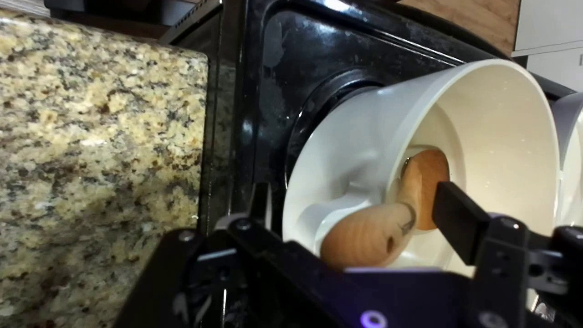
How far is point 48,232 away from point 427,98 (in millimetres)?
261

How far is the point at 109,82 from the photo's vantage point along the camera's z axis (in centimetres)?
24.4

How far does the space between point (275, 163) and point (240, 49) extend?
0.293 feet

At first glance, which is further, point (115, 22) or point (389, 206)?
point (115, 22)

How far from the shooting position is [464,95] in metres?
0.277

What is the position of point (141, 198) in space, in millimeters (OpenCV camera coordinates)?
(-120, 27, 263)

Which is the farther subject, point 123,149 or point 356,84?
point 356,84

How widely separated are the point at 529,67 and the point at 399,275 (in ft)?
8.661

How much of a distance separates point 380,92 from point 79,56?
0.696 ft

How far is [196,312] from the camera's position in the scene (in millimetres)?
102

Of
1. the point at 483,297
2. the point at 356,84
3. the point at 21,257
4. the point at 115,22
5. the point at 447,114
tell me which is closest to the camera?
the point at 483,297

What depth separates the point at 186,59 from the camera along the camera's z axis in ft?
0.893

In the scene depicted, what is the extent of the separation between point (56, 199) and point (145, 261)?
80 mm

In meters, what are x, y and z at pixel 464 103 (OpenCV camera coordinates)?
(0.149, -0.053, 0.290)

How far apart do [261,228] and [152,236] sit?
0.190 meters

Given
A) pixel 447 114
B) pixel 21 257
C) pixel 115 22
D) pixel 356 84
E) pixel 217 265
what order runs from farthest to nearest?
pixel 115 22 → pixel 447 114 → pixel 356 84 → pixel 21 257 → pixel 217 265

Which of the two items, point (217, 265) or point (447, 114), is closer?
point (217, 265)

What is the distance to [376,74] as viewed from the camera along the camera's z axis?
318 millimetres

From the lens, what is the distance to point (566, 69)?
200.4 cm

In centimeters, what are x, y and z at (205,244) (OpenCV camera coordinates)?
(-2.9, 2.6, 10.9)

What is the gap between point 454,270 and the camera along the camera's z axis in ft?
1.146

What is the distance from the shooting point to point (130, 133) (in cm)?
25.5

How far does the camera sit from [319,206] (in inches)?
6.58
